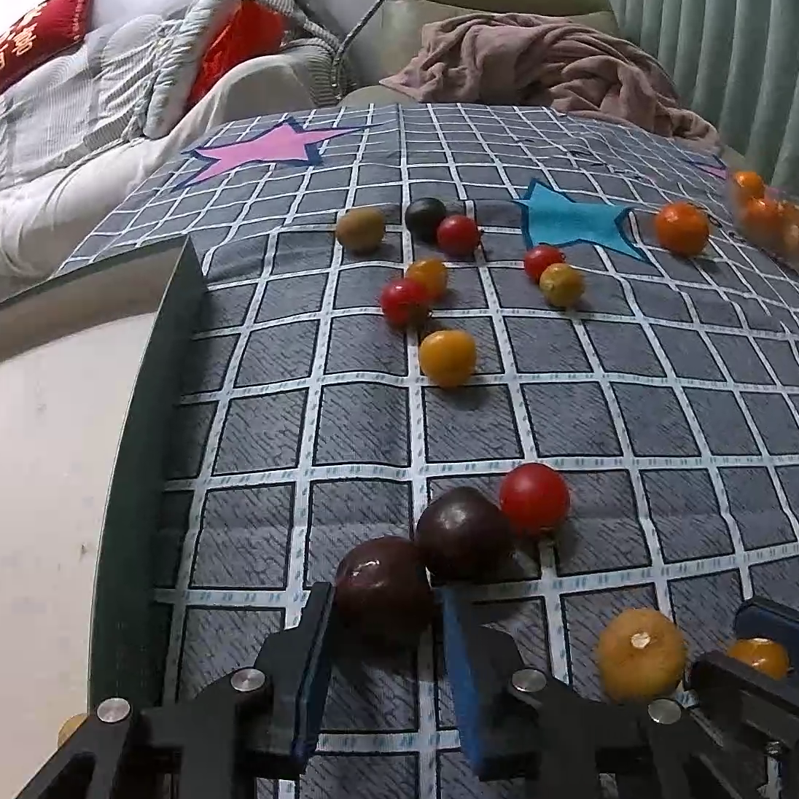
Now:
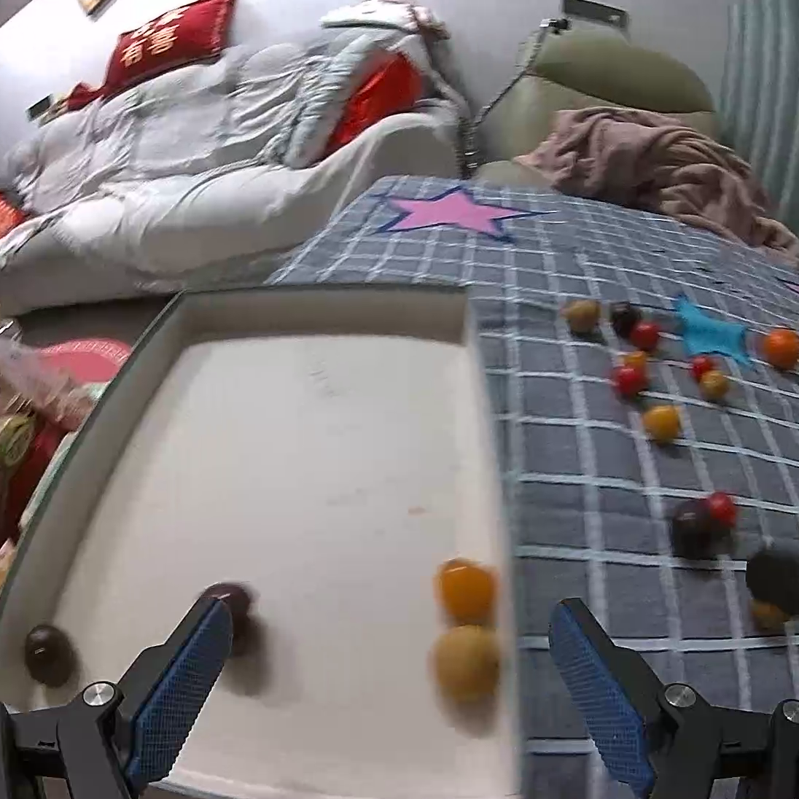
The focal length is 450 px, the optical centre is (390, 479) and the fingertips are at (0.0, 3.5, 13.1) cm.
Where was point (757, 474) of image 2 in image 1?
[629, 412]
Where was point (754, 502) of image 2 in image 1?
[622, 462]
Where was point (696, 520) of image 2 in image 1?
[470, 524]
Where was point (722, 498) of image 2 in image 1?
[534, 474]
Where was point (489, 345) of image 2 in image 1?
[235, 297]
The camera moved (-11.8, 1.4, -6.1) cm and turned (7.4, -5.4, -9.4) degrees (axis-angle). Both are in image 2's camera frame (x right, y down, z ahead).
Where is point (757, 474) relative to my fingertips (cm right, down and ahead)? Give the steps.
Same point in image 1: (629, 412)
Lens distortion: too large to triangulate
Depth by eye ~ 21.3 cm
Right of the camera ~ 23.0 cm
Down from the camera ~ -0.3 cm
Offset = (right, down, depth) - fingertips = (23.0, -0.3, 21.3) - (0.0, 3.5, 13.1) = (23.0, -3.8, 8.2) cm
If I closed now, would that point be between the fingertips? no
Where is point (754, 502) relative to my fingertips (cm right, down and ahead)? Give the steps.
Same point in image 1: (622, 462)
Lens distortion: too large to triangulate
Depth by eye ~ 20.1 cm
Right of the camera ~ 21.5 cm
Down from the camera ~ 1.4 cm
Offset = (right, down, depth) - fingertips = (21.5, 1.4, 20.1) - (0.0, 3.5, 13.1) = (21.5, -2.1, 7.0) cm
If I closed now, would that point be between the fingertips? no
